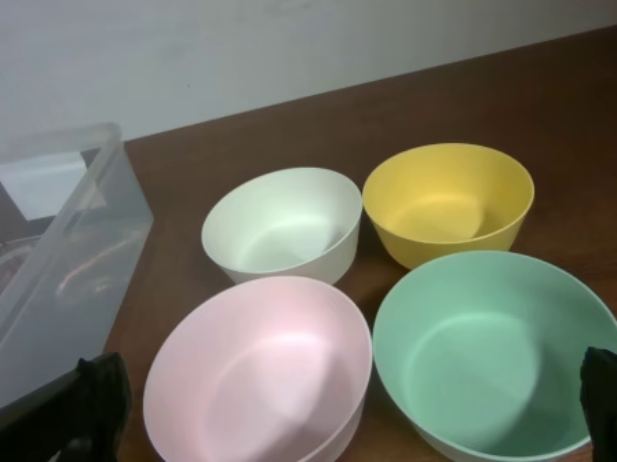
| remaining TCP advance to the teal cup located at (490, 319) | 6.2 inches |
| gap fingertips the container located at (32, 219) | 17.5 inches |
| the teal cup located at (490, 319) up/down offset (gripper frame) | down: 4.2 inches |
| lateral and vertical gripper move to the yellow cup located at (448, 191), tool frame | right: 3.4 inches, down: 2.8 inches |
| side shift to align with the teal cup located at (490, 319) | right: 3.6 inches |
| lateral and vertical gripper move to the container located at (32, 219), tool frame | left: 11.8 inches, down: 4.3 inches |
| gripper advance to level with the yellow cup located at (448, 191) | 11.2 inches |
